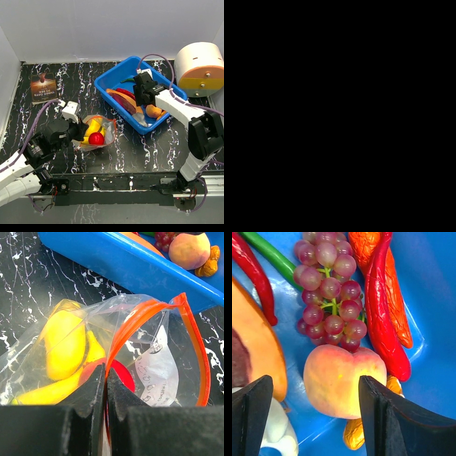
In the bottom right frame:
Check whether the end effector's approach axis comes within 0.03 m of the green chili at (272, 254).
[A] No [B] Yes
A

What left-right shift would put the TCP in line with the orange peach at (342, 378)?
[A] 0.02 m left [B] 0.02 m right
B

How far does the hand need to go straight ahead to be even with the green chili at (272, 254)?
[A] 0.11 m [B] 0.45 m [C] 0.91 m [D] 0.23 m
A

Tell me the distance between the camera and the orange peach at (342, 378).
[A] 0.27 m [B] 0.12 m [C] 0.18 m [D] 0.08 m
C

